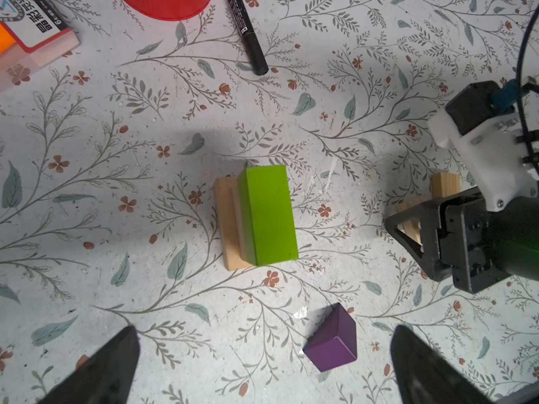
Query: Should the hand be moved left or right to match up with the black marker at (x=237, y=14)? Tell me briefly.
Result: left
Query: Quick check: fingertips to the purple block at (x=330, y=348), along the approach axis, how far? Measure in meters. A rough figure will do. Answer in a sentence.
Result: It's 0.09 m.
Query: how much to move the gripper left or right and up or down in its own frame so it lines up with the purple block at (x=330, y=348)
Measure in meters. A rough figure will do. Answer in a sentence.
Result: It's 0.06 m to the right and 0.14 m down in the gripper's frame.
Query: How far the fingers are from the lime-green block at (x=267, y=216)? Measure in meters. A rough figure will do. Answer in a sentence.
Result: It measures 0.08 m.
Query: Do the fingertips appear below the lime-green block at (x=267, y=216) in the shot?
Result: Yes.
